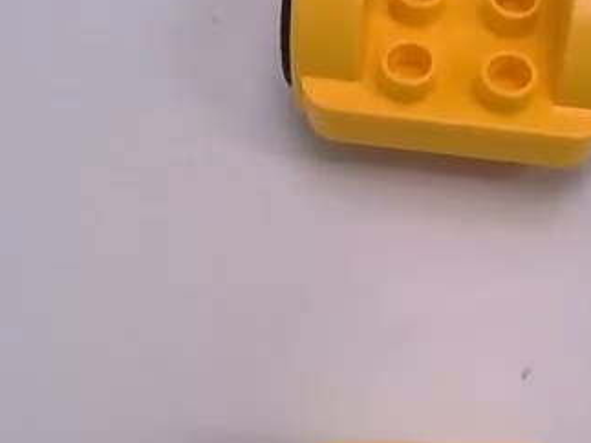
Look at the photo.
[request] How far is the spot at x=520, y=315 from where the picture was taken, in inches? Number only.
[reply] 4.7
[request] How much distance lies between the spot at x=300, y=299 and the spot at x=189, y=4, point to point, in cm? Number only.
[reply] 7.0
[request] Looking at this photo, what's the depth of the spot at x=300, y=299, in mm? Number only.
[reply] 125
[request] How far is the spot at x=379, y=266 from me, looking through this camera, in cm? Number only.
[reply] 12.6
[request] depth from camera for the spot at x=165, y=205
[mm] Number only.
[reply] 136
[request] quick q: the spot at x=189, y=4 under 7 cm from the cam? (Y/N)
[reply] N
